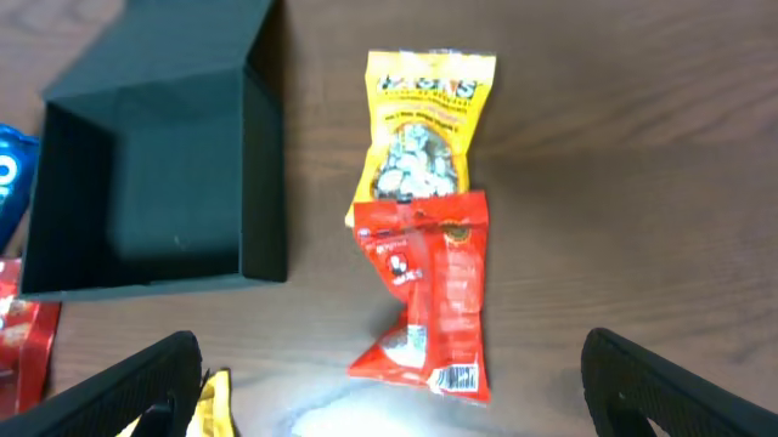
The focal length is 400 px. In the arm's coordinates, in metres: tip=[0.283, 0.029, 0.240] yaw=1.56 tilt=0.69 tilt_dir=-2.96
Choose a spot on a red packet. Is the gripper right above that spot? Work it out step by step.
Red packet: pixel (432, 298)
Going straight down, the gripper lands at: (429, 331)
Error right in the image ~ 0.002 m
Error up in the image ~ 0.023 m
Image right, in the arm's axes = (cos(yaw), sin(yaw)) = (cos(1.56), sin(1.56)) = (0.011, 1.000)
Image up, in the arm's axes = (-sin(yaw), cos(yaw)) = (-1.000, 0.011)
Move = error right * image right + error up * image up = 0.002 * (0.011, 1.000) + 0.023 * (-1.000, 0.011) = (-0.023, 0.002) m
Goal = tip + move = (0.283, 0.029) + (-0.023, 0.002) = (0.260, 0.031) m
Distance to move = sqrt((-0.023)**2 + 0.002**2) = 0.023 m
Lined up (within 0.02 m)? 0.023 >= 0.02, so no
